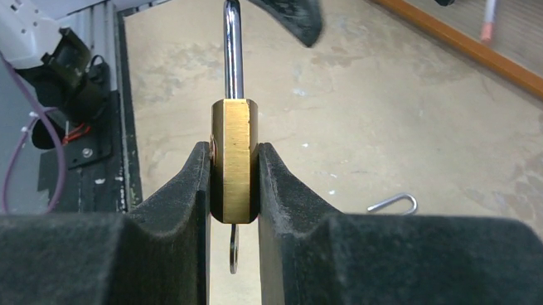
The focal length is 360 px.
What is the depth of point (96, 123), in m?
0.558
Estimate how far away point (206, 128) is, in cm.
51.9
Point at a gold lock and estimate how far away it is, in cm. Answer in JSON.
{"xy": [235, 112], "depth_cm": 11.9}
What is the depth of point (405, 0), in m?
0.570
